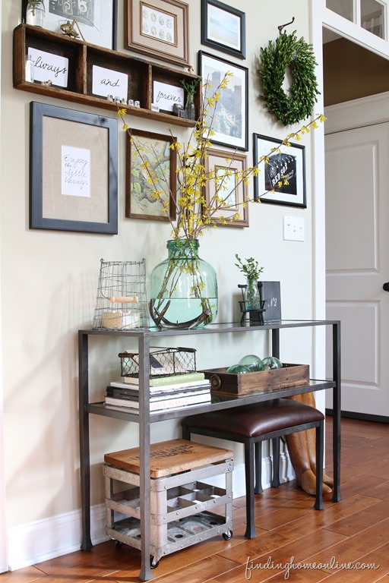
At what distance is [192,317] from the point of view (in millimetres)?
2197

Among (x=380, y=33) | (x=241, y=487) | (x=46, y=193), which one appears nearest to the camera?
(x=46, y=193)

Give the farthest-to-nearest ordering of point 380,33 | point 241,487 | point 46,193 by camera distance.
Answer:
point 380,33, point 241,487, point 46,193

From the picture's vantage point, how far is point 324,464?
3.11m

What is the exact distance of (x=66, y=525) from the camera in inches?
82.3

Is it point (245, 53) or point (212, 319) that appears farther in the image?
point (245, 53)

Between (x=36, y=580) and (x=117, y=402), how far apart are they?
58cm

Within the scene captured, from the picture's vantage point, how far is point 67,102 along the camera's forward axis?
6.93 ft

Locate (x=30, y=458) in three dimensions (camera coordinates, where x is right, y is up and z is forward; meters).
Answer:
(-0.54, -0.55, 2.01)

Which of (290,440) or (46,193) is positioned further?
(290,440)

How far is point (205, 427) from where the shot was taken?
235 cm

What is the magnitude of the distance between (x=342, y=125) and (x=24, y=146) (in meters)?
2.91

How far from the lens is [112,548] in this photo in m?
2.11

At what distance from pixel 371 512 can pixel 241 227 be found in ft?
4.29

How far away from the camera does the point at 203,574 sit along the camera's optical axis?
1.90 m

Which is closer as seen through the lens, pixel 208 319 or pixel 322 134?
pixel 208 319

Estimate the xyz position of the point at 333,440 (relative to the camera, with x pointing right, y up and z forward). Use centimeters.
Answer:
(61, -65, 266)

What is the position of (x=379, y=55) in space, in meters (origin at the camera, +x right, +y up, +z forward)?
(1.11, 1.42, 3.64)

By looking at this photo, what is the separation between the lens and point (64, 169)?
2098mm

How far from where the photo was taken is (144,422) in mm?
1830

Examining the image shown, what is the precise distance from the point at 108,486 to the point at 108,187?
106 cm

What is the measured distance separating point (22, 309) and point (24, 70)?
760mm

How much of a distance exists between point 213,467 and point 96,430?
0.44m
